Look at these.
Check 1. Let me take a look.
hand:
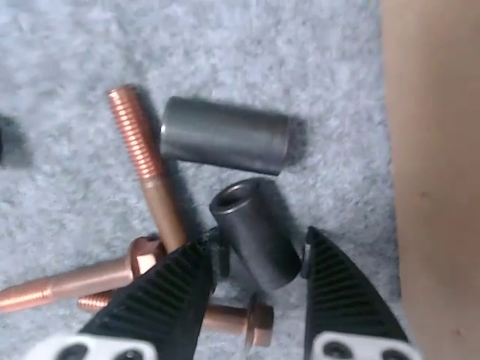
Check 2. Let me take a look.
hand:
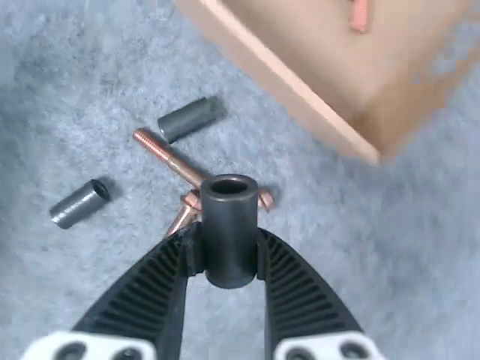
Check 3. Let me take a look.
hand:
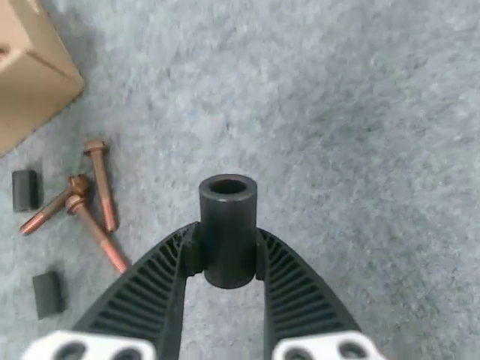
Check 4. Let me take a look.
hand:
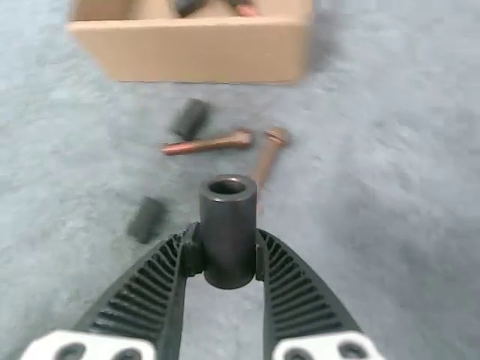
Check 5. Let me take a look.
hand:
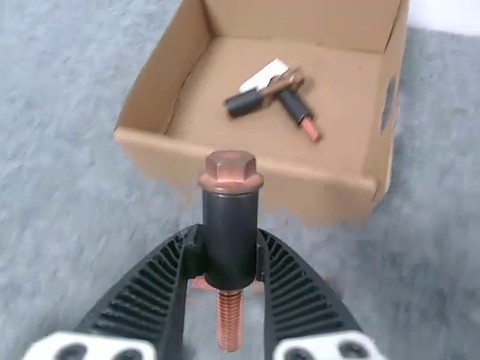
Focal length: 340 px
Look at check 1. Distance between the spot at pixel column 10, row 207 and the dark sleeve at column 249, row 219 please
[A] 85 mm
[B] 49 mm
A
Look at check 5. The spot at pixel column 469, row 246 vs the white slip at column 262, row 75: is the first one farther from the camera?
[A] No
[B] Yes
A
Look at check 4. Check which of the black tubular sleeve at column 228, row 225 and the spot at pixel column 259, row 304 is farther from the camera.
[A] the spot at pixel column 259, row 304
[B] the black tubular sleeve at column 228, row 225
A
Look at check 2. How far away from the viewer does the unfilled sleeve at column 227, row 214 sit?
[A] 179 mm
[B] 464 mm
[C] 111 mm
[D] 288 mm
C
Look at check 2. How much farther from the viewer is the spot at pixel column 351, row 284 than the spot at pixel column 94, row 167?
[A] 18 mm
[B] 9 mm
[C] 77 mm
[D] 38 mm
D
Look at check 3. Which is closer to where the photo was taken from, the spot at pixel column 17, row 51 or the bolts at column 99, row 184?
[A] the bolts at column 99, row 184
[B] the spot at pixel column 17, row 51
B
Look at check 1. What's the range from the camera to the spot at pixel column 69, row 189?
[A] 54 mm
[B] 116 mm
B
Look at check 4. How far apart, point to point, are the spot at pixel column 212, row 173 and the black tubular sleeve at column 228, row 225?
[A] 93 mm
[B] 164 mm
B
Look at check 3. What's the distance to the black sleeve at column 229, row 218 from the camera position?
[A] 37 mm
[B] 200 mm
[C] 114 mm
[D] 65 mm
C
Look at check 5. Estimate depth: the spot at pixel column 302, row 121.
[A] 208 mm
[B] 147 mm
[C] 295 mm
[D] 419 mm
C
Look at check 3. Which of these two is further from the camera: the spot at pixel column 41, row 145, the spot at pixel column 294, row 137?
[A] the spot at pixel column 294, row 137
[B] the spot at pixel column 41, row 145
B
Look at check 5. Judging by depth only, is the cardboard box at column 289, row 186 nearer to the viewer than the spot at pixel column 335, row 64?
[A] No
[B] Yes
B
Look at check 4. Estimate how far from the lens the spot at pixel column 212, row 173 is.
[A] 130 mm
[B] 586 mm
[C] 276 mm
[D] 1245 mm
C
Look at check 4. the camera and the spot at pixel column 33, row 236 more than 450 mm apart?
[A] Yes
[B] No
B
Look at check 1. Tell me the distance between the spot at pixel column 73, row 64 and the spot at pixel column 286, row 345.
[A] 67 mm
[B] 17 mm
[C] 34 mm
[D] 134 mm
D
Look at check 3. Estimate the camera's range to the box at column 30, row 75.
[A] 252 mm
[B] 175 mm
A
